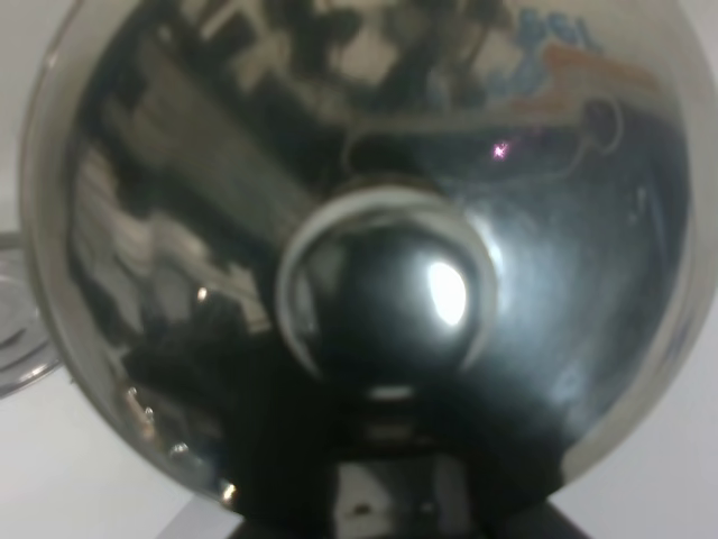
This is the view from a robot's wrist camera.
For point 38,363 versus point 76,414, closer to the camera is point 38,363.
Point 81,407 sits 34.6 cm from the camera.
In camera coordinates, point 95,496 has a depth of 45.1 cm.
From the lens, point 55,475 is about 39.0 cm away.
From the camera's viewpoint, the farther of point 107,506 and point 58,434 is point 107,506.
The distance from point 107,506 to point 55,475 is 10.0 cm.
